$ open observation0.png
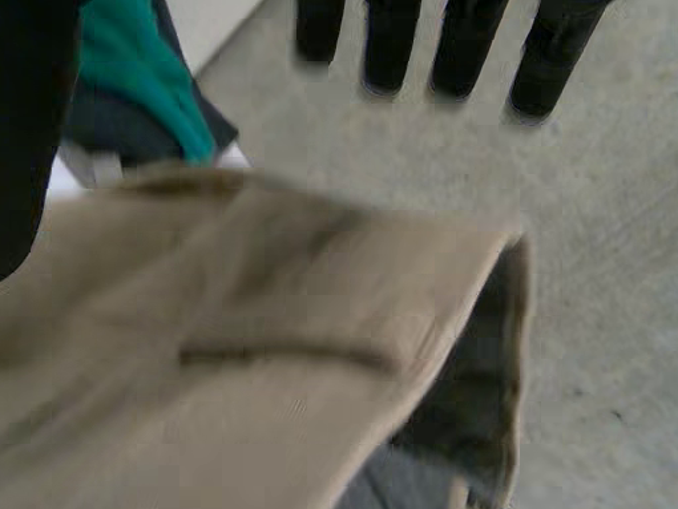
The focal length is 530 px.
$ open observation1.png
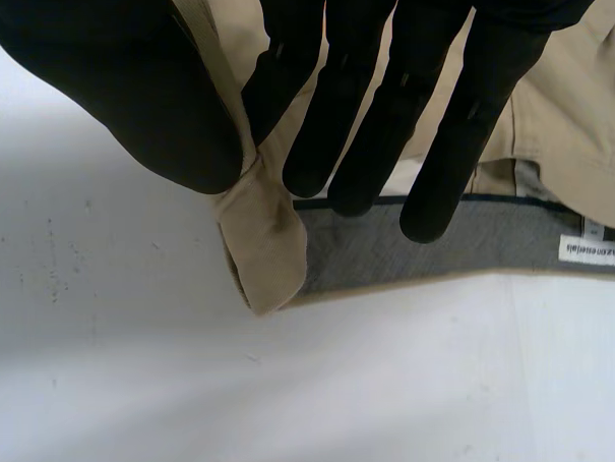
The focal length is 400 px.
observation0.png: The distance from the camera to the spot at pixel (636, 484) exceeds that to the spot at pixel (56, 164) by 8 in.
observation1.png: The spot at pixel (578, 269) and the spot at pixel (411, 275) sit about 5 in from each other.
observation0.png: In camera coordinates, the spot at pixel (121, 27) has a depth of 14 in.
